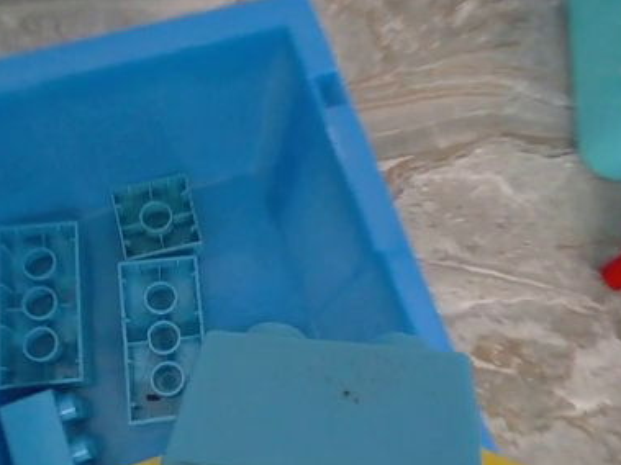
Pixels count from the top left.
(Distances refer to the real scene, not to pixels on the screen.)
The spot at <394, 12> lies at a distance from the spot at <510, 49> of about 7 cm.
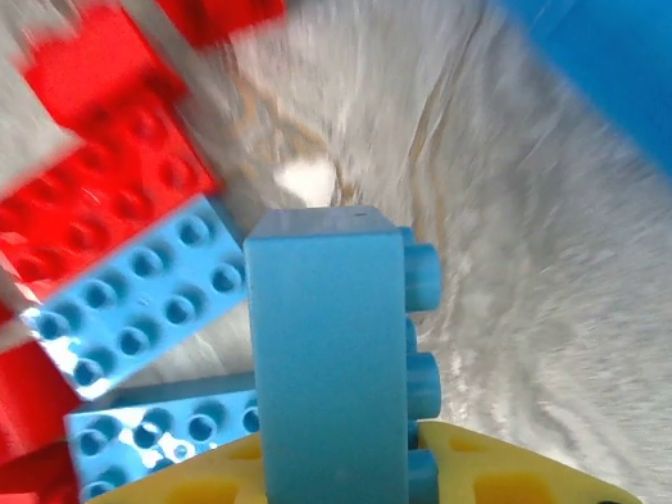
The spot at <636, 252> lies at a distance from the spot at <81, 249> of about 18 cm.
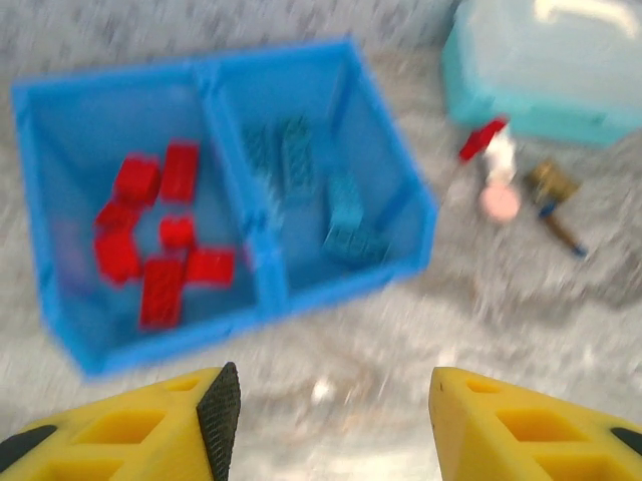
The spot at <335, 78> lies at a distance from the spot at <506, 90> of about 20 cm.
